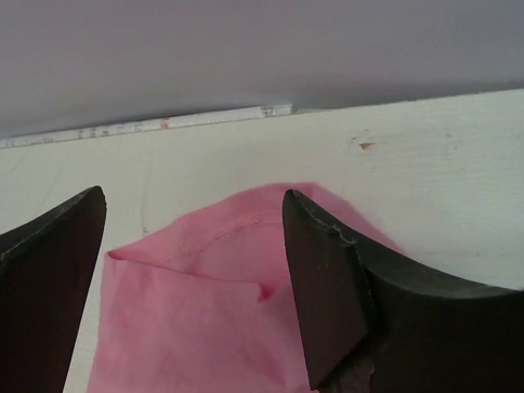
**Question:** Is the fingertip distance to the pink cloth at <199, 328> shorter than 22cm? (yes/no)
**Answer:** yes

